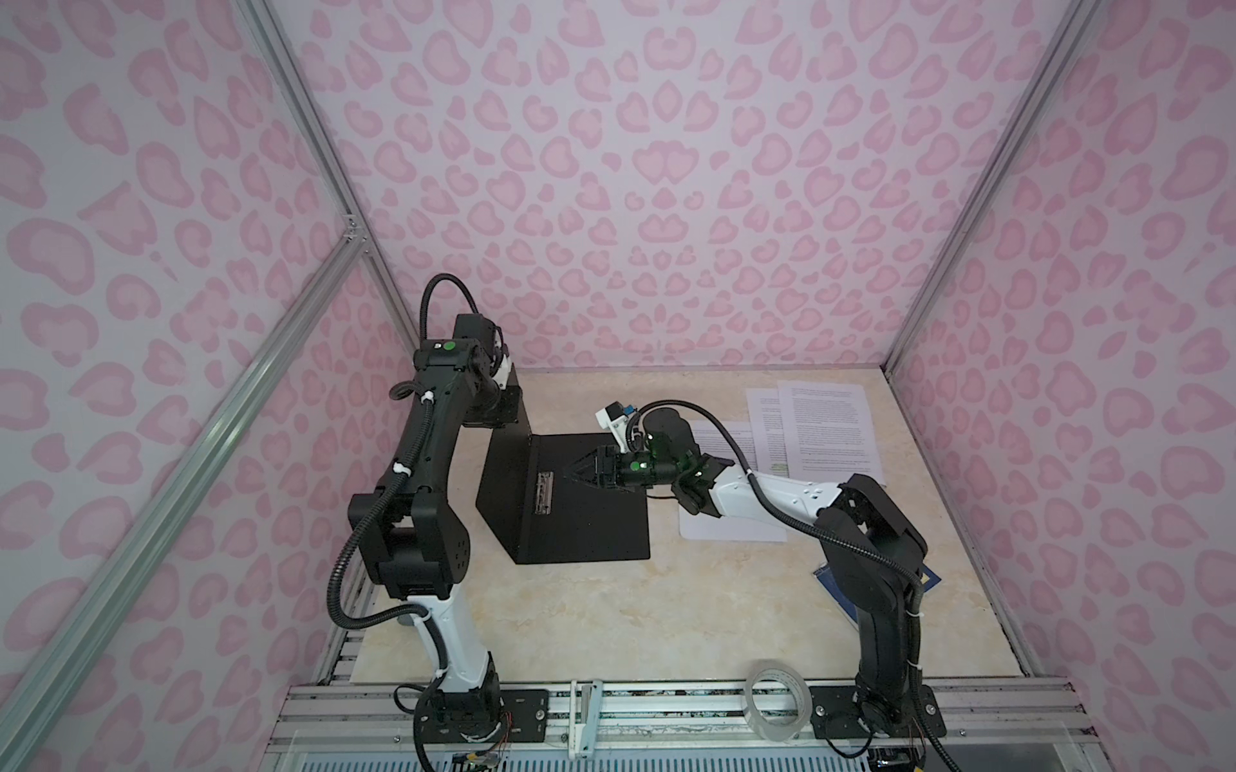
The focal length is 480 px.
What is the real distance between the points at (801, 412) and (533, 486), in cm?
64.2
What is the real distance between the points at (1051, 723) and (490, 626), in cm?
91.1
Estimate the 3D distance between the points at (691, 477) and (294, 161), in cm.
82.3
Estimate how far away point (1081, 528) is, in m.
0.76
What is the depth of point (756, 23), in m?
0.74
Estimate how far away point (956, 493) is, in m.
1.05
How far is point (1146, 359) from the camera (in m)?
0.66
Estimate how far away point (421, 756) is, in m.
0.67
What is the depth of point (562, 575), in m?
0.89
